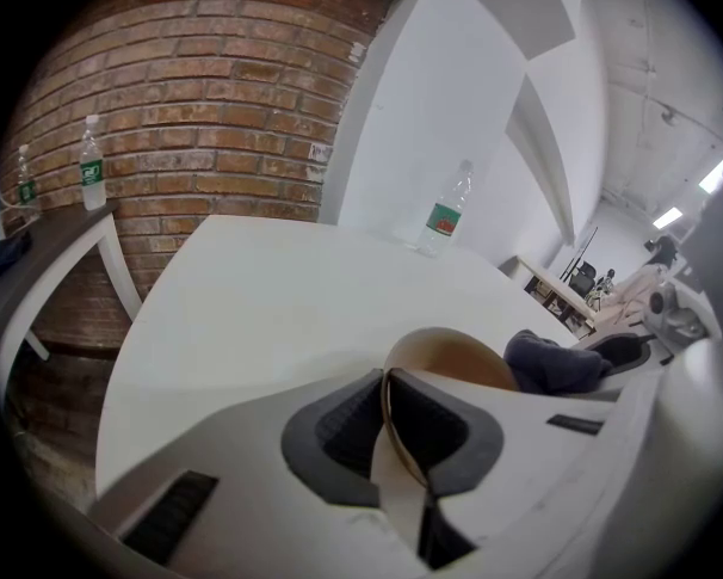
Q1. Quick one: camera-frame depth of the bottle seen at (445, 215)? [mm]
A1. 327

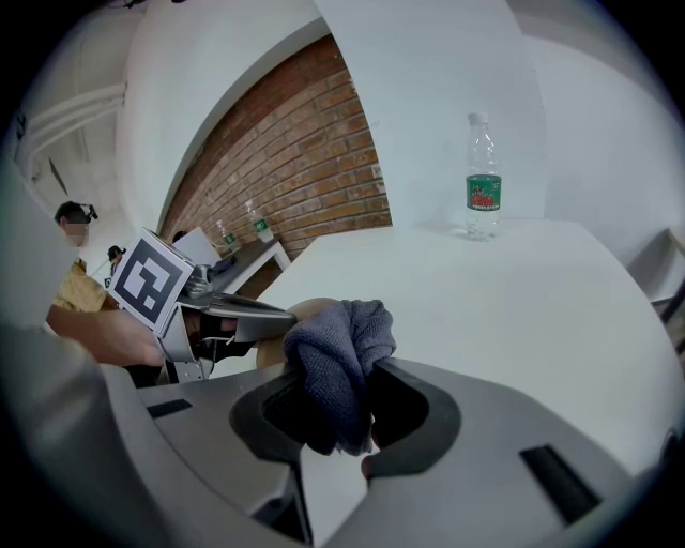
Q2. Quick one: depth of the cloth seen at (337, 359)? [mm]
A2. 85

